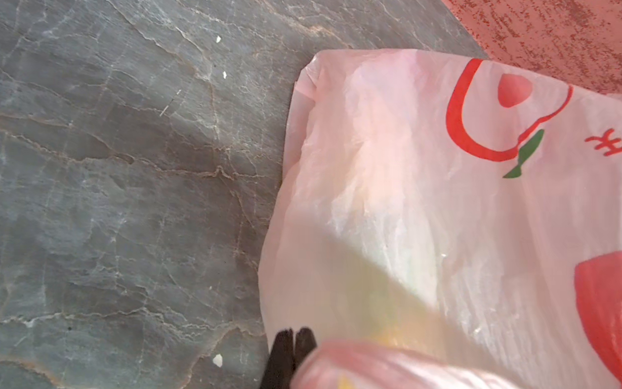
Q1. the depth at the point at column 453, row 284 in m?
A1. 0.158

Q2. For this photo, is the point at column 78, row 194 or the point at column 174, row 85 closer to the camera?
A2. point at column 78, row 194

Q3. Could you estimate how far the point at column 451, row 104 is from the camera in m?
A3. 0.195

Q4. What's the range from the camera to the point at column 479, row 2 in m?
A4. 0.546

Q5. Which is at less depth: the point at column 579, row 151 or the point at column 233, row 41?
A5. point at column 579, row 151

